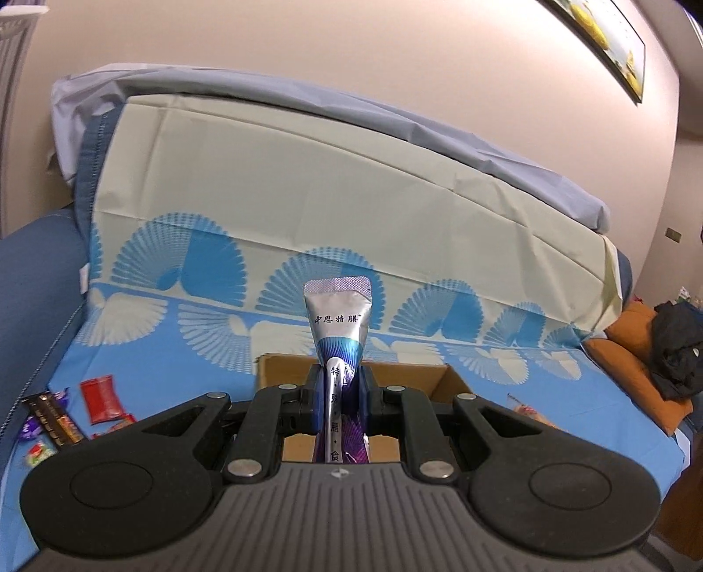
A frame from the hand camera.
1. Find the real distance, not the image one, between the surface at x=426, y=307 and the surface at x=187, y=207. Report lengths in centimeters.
55.4
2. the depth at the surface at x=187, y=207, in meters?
0.534
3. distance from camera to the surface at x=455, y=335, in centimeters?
79.6
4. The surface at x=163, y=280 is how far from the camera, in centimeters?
55.2
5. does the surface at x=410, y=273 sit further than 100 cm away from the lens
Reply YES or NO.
NO
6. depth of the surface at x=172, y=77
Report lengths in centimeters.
45.8
